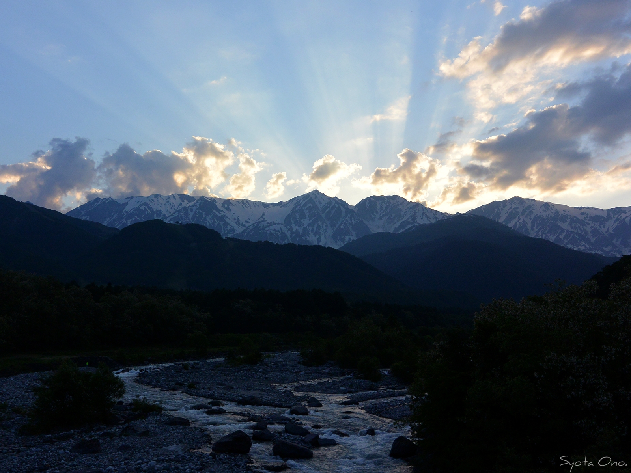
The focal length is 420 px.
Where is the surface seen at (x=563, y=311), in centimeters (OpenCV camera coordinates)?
(1206, 364, 2033)

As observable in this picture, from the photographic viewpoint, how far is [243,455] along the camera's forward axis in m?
26.0

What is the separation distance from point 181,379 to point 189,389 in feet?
27.4

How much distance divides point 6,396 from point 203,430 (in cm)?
2185

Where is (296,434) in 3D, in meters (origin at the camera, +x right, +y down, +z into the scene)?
(-1.37, 14.51, 30.58)

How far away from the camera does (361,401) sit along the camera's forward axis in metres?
45.5

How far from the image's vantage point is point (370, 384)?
179 ft

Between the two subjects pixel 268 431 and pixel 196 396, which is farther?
pixel 196 396

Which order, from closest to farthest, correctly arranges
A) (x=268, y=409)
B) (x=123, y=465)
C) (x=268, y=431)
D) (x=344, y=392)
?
(x=123, y=465), (x=268, y=431), (x=268, y=409), (x=344, y=392)

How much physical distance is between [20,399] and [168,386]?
16426 millimetres

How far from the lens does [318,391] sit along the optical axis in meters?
51.8

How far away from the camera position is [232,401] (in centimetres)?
4381

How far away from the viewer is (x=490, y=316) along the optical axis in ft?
87.3

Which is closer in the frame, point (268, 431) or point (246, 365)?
point (268, 431)

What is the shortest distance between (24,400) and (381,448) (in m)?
32.2

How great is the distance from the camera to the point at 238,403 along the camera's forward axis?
1693 inches

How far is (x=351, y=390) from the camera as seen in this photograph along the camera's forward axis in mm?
52312

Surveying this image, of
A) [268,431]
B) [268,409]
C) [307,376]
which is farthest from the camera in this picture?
[307,376]

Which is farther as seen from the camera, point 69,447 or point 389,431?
point 389,431

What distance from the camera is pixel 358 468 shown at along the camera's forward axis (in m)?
24.8

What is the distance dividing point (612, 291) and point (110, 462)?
2787cm

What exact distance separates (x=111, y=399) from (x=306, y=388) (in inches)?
1067

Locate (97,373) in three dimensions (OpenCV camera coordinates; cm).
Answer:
(-1631, 1027, 3120)
